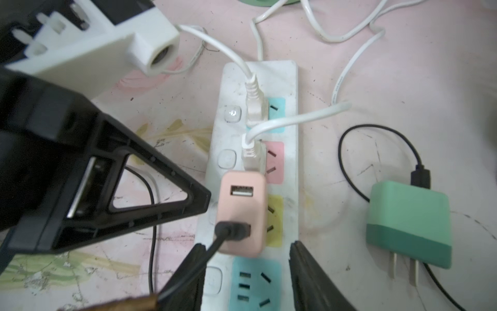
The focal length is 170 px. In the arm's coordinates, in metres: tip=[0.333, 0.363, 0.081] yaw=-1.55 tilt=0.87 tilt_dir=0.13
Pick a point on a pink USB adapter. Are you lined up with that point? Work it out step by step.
Pink USB adapter: at (241, 212)
Where the gripper would land if lowered vertically: (247, 253)
Gap right in the picture: about -0.002 m
Gap up in the picture: about 0.019 m
Picture right, in the arm's axes = (cos(yaw), sin(yaw)) = (cos(-1.55), sin(-1.55)) = (0.021, -1.000)
Picture up, in the arm's axes = (-sin(yaw), cos(yaw)) = (1.000, 0.021)
Move = gap right * picture right + gap up * picture up = -0.002 * (0.021, -1.000) + 0.019 * (1.000, 0.021) = (0.019, 0.002) m
New position = tip + move = (0.333, 0.363) + (0.019, 0.002) = (0.352, 0.365) m
Distance to move = sqrt(0.019^2 + 0.002^2) = 0.019 m
Lined up (within 0.02 m)? 0.019 < 0.02, so yes
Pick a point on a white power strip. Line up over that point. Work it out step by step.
White power strip: at (292, 161)
Where the gripper would land if lowered vertically: (247, 253)
Gap right in the picture: about 0.033 m
Gap up in the picture: about 0.060 m
Picture right, in the arm's axes = (cos(yaw), sin(yaw)) = (cos(-1.55), sin(-1.55)) = (0.021, -1.000)
Picture up, in the arm's axes = (-sin(yaw), cos(yaw)) = (1.000, 0.021)
Move = gap right * picture right + gap up * picture up = 0.033 * (0.021, -1.000) + 0.060 * (1.000, 0.021) = (0.061, -0.032) m
New position = tip + move = (0.333, 0.363) + (0.061, -0.032) = (0.394, 0.331) m
Distance to move = sqrt(0.061^2 + (-0.032)^2) = 0.069 m
Lined up before moving (within 0.02 m)? 0.069 >= 0.02, so no
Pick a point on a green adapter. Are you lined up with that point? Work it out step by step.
Green adapter: at (408, 225)
Where the gripper would land if lowered vertically: (247, 253)
Gap right in the picture: about 0.107 m
Gap up in the picture: about 0.015 m
Picture right, in the arm's axes = (cos(yaw), sin(yaw)) = (cos(-1.55), sin(-1.55)) = (0.021, -1.000)
Picture up, in the arm's axes = (-sin(yaw), cos(yaw)) = (1.000, 0.021)
Move = gap right * picture right + gap up * picture up = 0.107 * (0.021, -1.000) + 0.015 * (1.000, 0.021) = (0.017, -0.107) m
New position = tip + move = (0.333, 0.363) + (0.017, -0.107) = (0.350, 0.256) m
Distance to move = sqrt(0.017^2 + (-0.107)^2) = 0.108 m
Lined up (within 0.02 m)? 0.108 >= 0.02, so no
